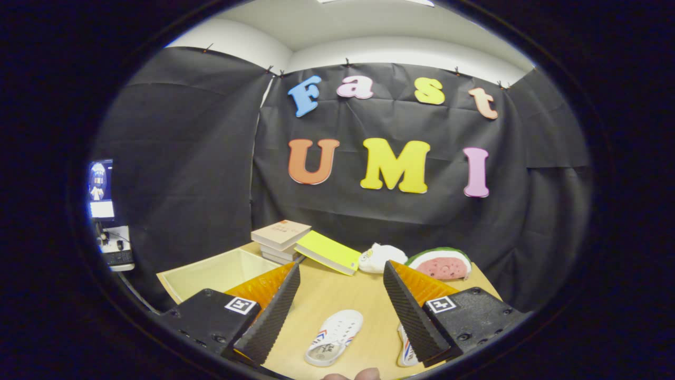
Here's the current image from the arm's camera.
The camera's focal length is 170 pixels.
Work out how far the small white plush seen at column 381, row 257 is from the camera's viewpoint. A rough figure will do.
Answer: around 60 cm
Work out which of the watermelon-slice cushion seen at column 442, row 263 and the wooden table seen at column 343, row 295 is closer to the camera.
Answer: the wooden table
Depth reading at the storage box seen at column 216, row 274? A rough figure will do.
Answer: around 31 cm
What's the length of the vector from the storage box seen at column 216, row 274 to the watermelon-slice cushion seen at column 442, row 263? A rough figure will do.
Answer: around 77 cm
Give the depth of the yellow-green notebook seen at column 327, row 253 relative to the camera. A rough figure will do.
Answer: around 64 cm
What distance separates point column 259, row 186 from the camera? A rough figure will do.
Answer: around 109 cm
